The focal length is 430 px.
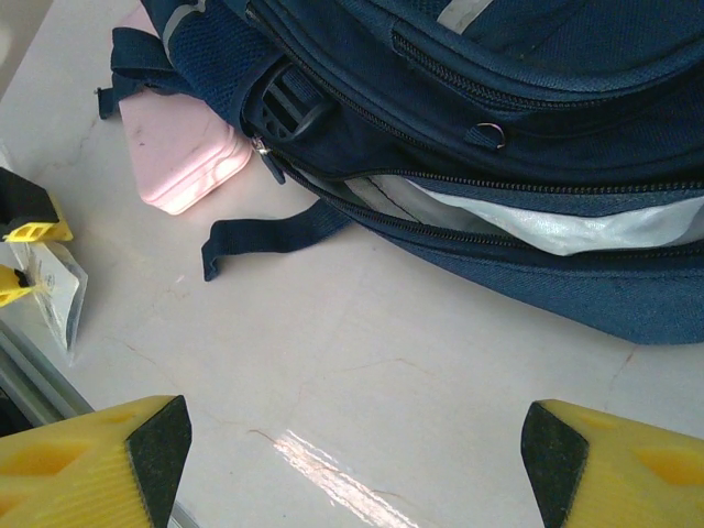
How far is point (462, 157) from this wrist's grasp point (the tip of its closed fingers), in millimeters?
96

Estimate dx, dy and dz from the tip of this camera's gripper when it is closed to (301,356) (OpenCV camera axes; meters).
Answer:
(-0.029, 0.020, 0.156)

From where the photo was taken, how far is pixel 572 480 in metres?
0.075

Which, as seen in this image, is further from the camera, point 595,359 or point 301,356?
point 301,356

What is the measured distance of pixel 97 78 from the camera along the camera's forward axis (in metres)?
0.421

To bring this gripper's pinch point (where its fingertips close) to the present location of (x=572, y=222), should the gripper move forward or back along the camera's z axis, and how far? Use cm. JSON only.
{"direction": "forward", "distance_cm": 3.9}

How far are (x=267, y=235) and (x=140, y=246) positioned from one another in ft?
0.415

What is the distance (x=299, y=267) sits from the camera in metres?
0.266

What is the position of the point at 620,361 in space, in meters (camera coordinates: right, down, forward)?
(0.116, 0.042, 0.184)

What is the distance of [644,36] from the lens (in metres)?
0.134

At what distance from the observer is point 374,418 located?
22.3 centimetres

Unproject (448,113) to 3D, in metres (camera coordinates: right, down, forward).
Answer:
(0.033, -0.051, 0.146)

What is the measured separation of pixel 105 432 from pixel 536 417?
0.082 m

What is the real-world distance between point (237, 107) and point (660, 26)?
0.587 ft

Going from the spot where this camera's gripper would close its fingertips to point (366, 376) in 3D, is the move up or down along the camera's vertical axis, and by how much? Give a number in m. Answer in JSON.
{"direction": "down", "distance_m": 0.026}

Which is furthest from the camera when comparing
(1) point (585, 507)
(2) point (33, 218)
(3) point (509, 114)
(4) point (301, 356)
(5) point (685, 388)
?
(2) point (33, 218)

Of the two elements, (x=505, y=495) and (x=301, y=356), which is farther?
(x=301, y=356)

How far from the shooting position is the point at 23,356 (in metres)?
0.368

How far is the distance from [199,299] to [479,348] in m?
0.186

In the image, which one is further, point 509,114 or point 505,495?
point 505,495

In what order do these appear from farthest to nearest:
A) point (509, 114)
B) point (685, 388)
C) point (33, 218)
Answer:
point (33, 218)
point (685, 388)
point (509, 114)

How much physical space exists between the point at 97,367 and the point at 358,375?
214 mm

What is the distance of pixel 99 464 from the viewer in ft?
0.210

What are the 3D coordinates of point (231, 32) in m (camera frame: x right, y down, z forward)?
(-0.062, -0.122, 0.226)

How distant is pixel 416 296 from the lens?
0.230 m

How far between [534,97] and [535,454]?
0.096m

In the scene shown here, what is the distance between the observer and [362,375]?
0.760 feet
